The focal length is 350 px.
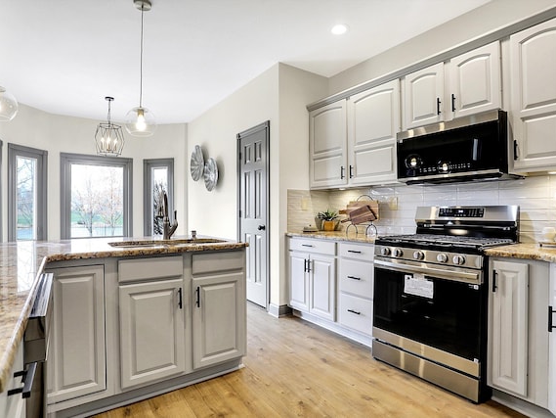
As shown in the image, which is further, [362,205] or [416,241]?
[362,205]

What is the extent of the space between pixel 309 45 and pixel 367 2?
798 mm

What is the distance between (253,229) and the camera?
4228 millimetres

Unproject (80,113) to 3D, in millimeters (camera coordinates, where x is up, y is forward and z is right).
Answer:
(1563, 5729, -3219)

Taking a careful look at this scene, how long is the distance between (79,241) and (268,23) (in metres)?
2.30

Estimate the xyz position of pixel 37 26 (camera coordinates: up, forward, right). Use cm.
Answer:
(157, 304, -208)

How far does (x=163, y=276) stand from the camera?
2.12m

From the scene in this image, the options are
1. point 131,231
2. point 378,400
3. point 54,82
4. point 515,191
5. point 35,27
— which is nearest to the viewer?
point 378,400

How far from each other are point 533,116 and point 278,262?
251 cm

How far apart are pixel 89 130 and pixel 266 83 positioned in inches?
148

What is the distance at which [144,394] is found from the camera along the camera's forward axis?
7.00ft

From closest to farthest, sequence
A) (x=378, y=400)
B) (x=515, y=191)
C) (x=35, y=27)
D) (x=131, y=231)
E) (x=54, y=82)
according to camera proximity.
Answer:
1. (x=378, y=400)
2. (x=515, y=191)
3. (x=35, y=27)
4. (x=54, y=82)
5. (x=131, y=231)

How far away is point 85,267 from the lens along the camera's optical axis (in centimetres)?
190

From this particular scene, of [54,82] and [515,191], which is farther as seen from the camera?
[54,82]

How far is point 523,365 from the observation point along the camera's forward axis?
1.92 m

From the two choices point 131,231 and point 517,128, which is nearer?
point 517,128

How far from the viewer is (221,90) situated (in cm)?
475

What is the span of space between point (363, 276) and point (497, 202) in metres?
1.15

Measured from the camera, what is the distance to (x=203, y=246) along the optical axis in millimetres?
2231

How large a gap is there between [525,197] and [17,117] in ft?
20.3

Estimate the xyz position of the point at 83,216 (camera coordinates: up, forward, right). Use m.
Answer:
(-0.14, 6.10, -3.38)

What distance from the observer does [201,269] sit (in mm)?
2250

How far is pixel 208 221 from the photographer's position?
18.5 feet
